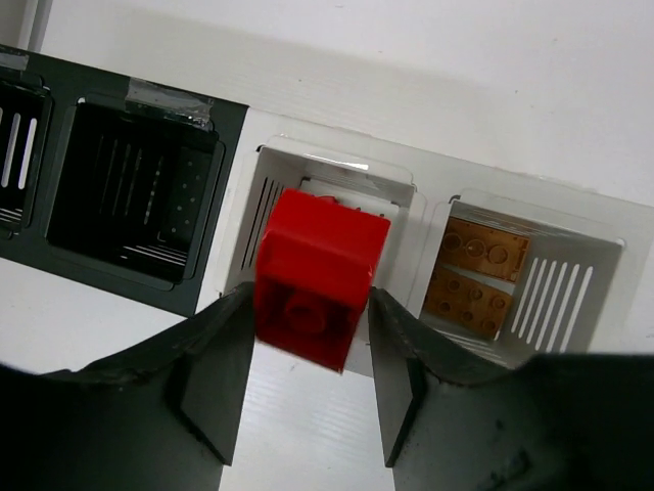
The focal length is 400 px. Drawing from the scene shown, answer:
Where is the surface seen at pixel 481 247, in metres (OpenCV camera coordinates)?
(0.105, -0.001, 0.272)

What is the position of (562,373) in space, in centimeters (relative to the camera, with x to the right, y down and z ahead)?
(2.0, 1.0, 3.3)

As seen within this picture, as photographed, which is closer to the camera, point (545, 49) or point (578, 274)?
point (578, 274)

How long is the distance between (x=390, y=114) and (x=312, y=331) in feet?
0.69

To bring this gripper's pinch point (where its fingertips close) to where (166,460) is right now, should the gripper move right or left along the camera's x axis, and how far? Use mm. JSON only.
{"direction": "left", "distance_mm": 23}

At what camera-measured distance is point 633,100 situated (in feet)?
0.93

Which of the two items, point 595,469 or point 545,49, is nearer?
point 595,469

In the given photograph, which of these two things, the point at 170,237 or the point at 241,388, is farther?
the point at 170,237

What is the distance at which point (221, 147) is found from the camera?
0.19 meters

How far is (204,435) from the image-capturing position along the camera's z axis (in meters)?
0.09

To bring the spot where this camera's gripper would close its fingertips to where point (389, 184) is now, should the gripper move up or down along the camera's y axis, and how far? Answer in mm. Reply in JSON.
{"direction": "up", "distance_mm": 47}

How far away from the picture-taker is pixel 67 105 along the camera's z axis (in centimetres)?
19.8

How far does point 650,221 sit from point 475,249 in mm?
111

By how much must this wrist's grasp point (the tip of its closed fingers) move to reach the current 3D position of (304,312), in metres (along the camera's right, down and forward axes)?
(-0.003, 0.007, 0.000)

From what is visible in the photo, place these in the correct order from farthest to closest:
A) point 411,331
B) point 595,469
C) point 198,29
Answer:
point 198,29 > point 411,331 > point 595,469

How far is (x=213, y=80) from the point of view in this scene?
1.057ft

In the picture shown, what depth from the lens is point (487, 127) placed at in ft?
0.97

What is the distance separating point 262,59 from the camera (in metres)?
0.32

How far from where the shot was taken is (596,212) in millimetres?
170

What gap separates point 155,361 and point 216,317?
3.0 cm

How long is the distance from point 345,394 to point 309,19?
0.30m

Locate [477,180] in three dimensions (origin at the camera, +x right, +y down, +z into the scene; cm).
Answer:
(6.6, -3.0, 17.6)

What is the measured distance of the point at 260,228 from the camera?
0.22m

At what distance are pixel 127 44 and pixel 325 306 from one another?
0.31 m

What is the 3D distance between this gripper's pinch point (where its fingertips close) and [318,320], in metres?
0.01

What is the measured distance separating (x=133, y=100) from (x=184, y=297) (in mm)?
99

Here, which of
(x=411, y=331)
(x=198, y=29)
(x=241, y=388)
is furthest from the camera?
(x=198, y=29)
